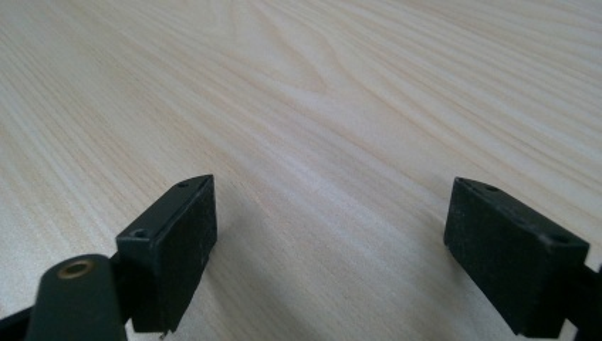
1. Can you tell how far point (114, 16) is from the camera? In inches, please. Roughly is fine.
Somewhere near 6 in.
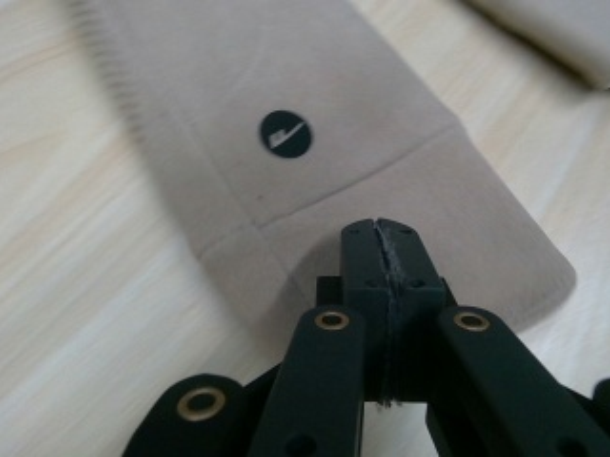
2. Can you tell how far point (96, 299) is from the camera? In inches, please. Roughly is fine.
Somewhere near 4 in.
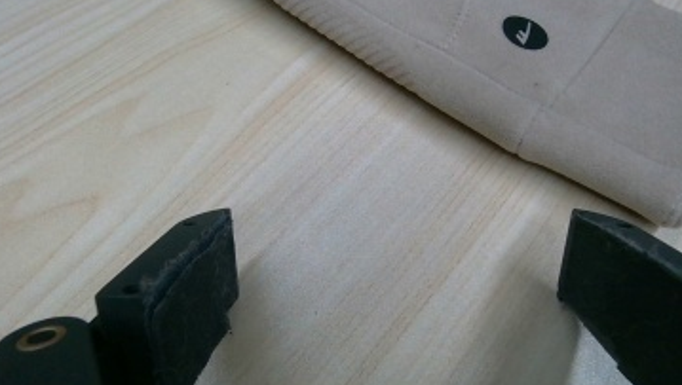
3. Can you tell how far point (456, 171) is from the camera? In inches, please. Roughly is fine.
Somewhere near 5 in.
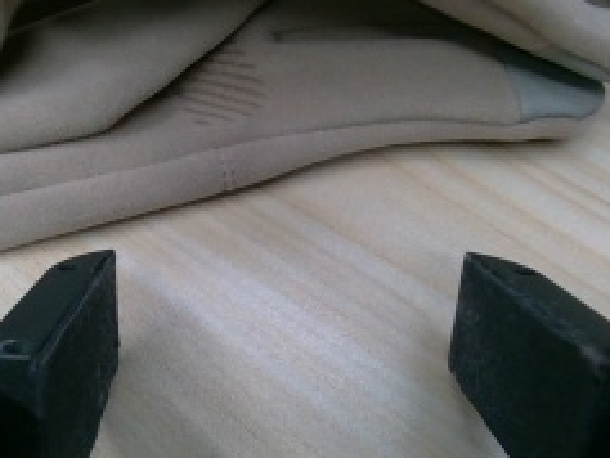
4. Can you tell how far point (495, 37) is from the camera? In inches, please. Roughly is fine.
Somewhere near 6 in.
